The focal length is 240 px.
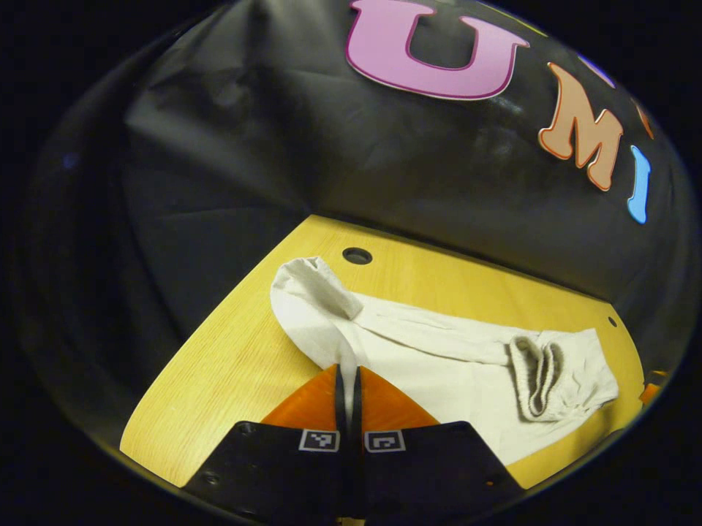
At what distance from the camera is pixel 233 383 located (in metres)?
0.17

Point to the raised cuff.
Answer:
(314,282)

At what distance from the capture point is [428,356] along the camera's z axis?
235mm

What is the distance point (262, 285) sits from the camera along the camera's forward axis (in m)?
0.31

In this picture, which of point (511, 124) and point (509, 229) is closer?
point (511, 124)

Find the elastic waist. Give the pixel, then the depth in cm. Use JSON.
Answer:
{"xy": [536, 377], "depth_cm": 18.9}

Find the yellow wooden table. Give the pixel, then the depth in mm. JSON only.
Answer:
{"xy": [229, 366], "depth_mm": 189}

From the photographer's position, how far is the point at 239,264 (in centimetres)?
52.0

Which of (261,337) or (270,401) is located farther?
(261,337)

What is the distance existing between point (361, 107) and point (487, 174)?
0.846 feet

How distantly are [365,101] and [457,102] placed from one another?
15.1 centimetres

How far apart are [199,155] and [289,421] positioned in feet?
1.64

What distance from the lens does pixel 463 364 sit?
0.750 feet

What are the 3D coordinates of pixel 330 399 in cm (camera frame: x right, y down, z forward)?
(-1.0, 7.5, 9.5)

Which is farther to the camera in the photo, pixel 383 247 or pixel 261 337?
pixel 383 247

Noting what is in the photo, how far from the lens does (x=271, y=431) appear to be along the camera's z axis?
6.1 centimetres

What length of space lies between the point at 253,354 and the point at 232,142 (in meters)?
0.41

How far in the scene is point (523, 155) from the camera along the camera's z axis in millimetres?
296

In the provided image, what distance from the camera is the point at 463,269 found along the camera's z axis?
0.44 meters

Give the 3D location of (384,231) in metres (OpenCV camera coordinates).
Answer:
(0.074, -0.079, 0.511)
